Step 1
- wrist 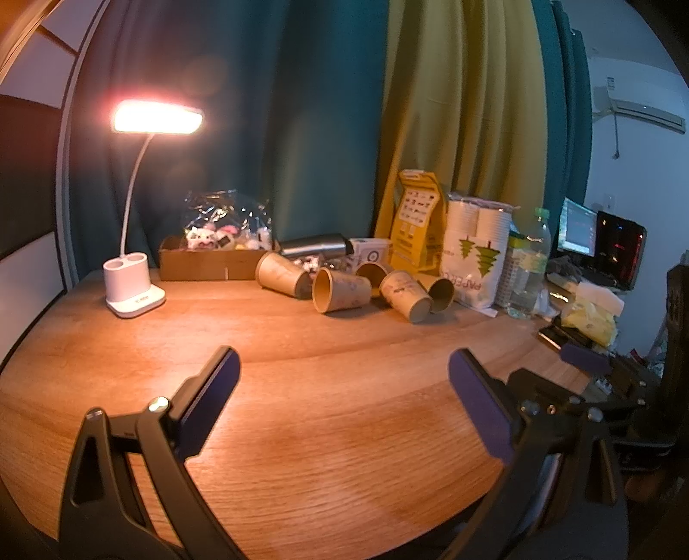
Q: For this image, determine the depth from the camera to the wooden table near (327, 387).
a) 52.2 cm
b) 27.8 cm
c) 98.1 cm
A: b
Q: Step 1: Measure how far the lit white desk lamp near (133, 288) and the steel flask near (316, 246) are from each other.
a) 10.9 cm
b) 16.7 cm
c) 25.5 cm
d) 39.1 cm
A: d
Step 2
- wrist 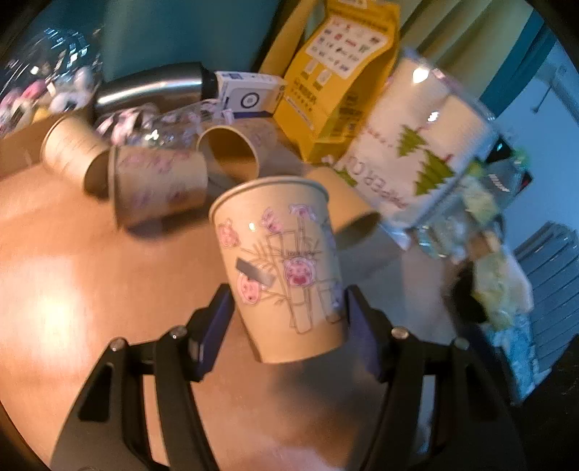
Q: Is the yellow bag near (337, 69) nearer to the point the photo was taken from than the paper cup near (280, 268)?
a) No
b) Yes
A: a
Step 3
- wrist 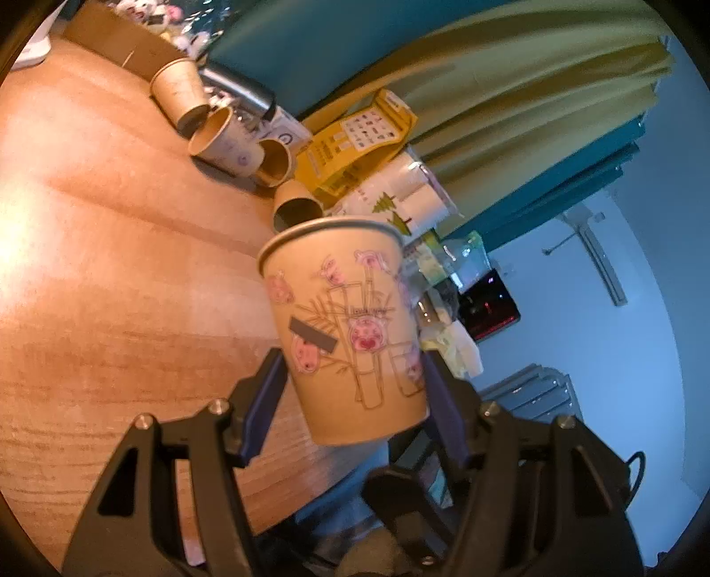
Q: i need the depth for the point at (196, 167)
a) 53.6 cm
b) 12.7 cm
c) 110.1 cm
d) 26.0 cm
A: d
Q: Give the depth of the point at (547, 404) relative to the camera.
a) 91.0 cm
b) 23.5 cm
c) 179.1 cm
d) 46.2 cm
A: c
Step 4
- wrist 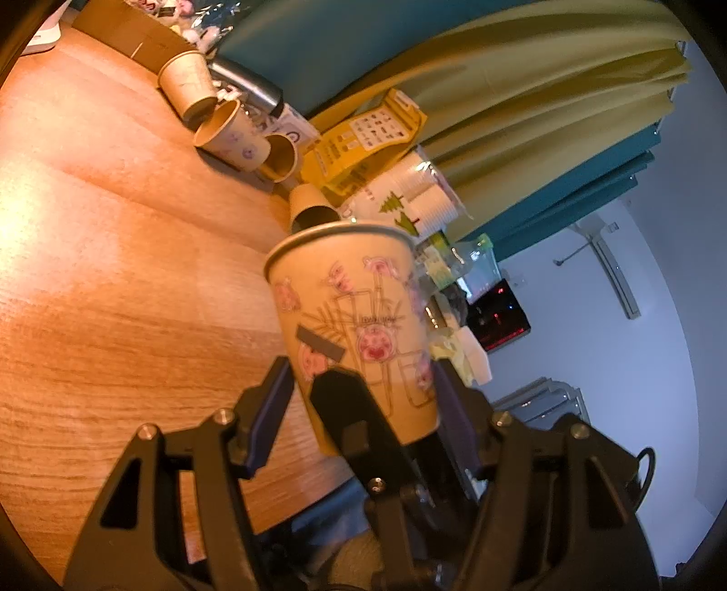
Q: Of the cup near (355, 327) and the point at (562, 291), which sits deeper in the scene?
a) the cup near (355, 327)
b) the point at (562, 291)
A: b
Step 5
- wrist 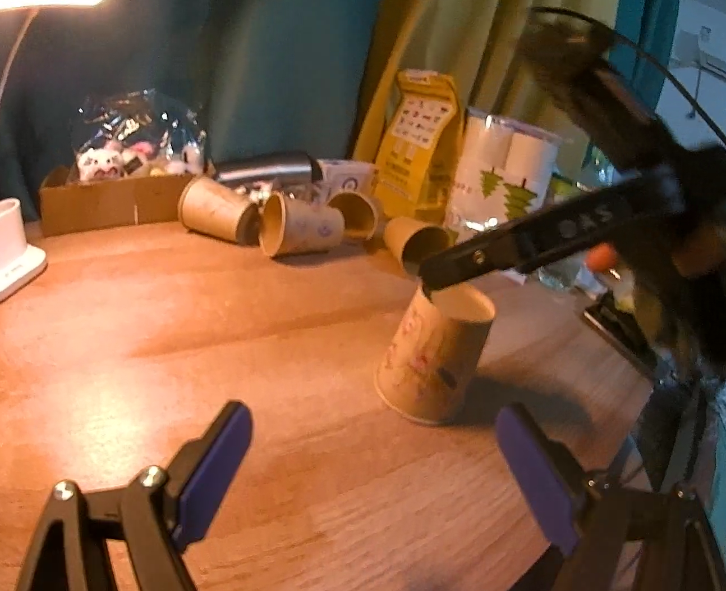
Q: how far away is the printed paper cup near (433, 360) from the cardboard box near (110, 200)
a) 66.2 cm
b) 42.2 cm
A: b
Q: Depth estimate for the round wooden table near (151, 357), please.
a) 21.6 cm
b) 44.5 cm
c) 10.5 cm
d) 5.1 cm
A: a
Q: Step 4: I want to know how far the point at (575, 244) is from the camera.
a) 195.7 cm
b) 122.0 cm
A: a
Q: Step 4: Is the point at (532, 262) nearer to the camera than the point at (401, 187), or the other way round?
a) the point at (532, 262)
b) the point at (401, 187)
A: b
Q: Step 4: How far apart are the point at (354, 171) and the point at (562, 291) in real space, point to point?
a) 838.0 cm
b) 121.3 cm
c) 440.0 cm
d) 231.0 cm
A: d
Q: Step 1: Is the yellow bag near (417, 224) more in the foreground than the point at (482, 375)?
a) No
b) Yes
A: a
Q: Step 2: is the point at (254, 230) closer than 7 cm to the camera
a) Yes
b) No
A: b
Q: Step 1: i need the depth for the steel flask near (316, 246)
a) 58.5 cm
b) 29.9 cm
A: a
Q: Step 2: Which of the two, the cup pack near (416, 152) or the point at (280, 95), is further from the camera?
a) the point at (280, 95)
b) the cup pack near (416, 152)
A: a
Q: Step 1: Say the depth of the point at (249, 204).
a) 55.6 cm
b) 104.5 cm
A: a
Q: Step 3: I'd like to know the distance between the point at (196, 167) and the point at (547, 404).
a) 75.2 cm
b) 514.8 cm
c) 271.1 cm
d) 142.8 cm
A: c
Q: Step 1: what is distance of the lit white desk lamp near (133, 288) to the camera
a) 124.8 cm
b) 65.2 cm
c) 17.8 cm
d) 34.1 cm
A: d
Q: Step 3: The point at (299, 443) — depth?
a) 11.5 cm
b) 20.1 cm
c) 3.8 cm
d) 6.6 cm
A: b
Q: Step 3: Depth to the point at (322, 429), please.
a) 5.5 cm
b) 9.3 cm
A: b
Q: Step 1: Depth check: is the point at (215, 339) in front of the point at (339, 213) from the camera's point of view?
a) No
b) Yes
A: b
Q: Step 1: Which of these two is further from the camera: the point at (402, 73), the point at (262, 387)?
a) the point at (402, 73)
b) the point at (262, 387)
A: a
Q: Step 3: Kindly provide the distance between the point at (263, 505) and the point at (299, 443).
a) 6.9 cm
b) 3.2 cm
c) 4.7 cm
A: a
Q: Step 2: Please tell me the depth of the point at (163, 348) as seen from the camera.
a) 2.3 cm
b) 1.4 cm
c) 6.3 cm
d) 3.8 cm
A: c
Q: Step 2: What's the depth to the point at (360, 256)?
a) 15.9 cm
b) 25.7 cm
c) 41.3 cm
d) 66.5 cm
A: b
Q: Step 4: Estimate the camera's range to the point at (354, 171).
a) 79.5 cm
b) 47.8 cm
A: b
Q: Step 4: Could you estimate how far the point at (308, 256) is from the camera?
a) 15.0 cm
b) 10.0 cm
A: b
